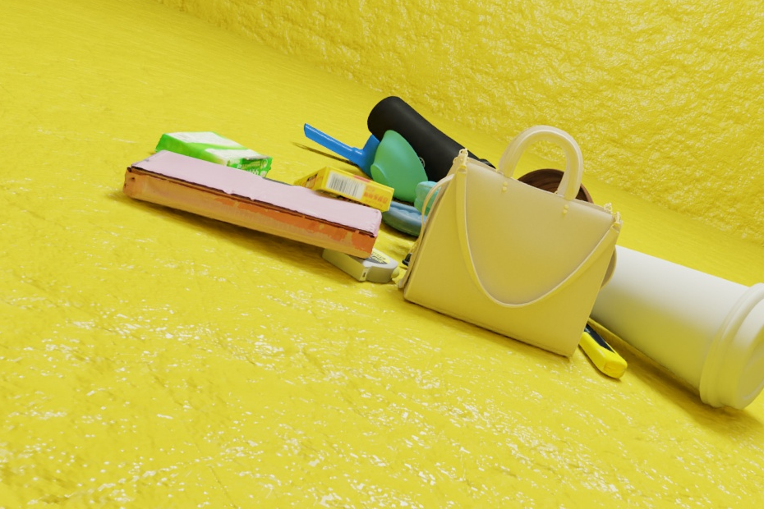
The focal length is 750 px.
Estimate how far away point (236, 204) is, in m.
0.70
